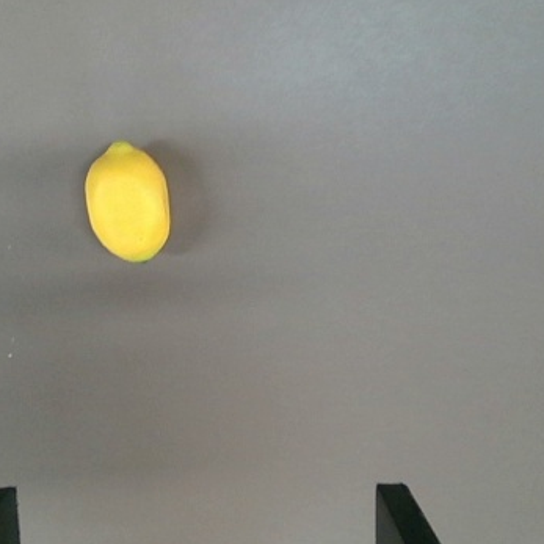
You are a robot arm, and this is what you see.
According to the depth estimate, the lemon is 44 cm from the camera.
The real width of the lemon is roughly 6 cm.
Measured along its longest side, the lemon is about 9 cm.
